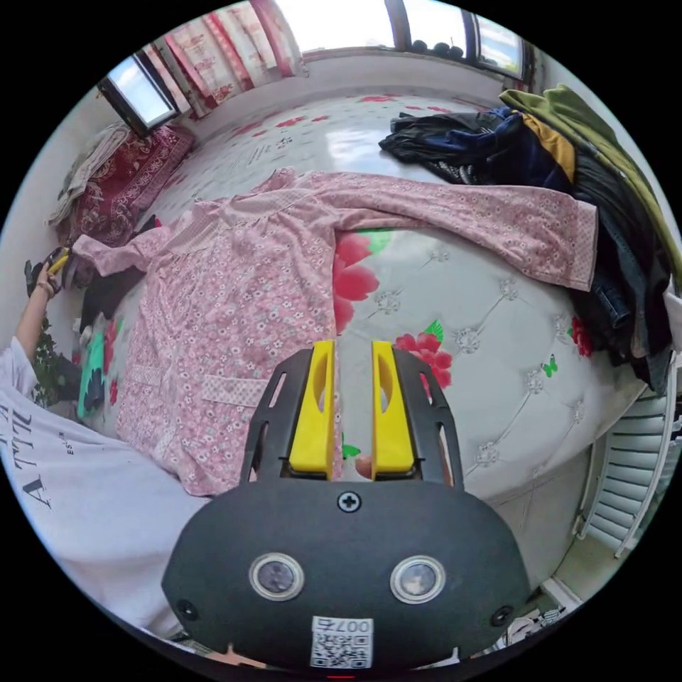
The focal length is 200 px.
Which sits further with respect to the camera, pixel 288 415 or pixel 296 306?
pixel 296 306

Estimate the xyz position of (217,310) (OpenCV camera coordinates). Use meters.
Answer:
(-0.191, -0.056, 0.275)

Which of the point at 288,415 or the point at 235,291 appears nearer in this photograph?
the point at 288,415

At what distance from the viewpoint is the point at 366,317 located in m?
0.240

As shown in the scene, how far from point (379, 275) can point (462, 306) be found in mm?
116

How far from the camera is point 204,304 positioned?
285mm

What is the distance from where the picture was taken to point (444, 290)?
0.759 ft

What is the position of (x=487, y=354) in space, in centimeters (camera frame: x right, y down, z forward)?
(17.8, 1.0, 20.2)

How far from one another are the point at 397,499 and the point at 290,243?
32.8 centimetres

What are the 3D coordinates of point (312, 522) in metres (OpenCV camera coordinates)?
(-0.007, 0.044, 0.039)

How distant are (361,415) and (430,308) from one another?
152mm

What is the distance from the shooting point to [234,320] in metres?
0.265

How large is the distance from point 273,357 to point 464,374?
0.752ft

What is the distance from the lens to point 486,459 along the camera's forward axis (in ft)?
0.562

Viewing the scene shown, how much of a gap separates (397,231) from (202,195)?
2.173ft

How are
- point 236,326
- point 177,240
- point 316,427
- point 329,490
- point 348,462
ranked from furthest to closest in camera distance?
point 177,240 → point 236,326 → point 348,462 → point 316,427 → point 329,490

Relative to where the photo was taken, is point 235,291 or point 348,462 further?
point 235,291

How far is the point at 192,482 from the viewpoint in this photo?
0.197 metres

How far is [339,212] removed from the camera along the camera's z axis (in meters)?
0.279

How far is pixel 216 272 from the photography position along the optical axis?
11.75 inches

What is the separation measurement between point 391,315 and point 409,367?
0.504 ft

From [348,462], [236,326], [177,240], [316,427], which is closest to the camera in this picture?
[316,427]

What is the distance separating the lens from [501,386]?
0.621 feet
